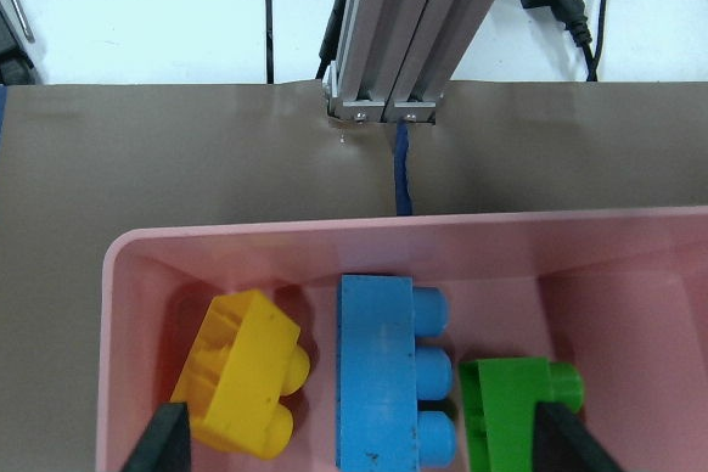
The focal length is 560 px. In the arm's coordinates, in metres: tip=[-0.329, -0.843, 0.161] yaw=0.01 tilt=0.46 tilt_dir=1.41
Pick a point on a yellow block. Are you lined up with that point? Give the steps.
Yellow block: at (247, 363)
Spot straight below the gripper: (324, 410)
Error right in the picture ≈ -0.040 m
Error up in the picture ≈ 0.021 m
Picture right, in the arm's axes = (cos(yaw), sin(yaw)) = (cos(0.01), sin(0.01)) = (1.000, 0.010)
Picture up, in the arm's axes = (-sin(yaw), cos(yaw)) = (-0.010, 1.000)
Move = error right × picture right + error up × picture up = -0.040 × (1.000, 0.010) + 0.021 × (-0.010, 1.000) = (-0.040, 0.021) m
New position = tip + move = (-0.329, -0.843) + (-0.040, 0.021) = (-0.369, -0.822) m
Distance to move = √((-0.040)² + 0.021²) = 0.045 m
Lined up (within 0.02 m)? 0.045 ≥ 0.02, so no
